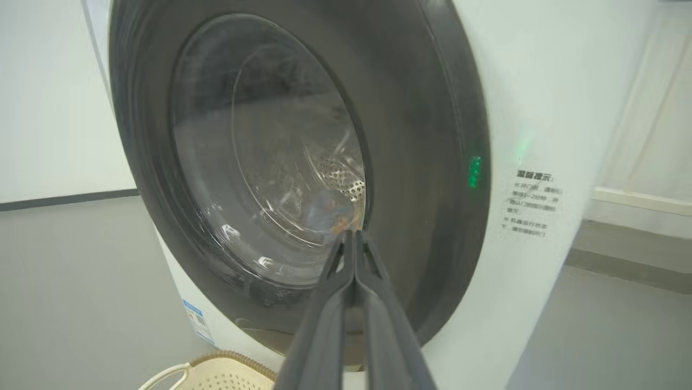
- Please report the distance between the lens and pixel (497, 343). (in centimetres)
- Roughly 19.6 cm.
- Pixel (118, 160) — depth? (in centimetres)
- Roughly 130.5 cm.
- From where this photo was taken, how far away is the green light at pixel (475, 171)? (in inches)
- The depth is 6.2 in.
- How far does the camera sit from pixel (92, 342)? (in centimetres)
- Around 58.1 cm.
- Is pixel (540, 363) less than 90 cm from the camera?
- Yes
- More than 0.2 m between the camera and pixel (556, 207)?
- No
